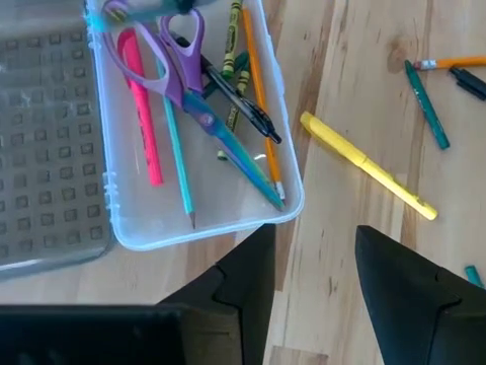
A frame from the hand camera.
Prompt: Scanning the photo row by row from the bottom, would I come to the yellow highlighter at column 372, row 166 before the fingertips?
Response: No.

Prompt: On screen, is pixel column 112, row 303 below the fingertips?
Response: Yes.

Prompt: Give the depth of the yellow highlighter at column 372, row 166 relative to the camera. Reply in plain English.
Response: That's 26.8 centimeters.

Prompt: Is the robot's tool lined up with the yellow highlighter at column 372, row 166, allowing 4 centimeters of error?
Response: No.

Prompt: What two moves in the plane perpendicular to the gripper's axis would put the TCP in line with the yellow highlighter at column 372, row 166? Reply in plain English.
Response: It's 5.5 centimeters to the right and 2.2 centimeters down.

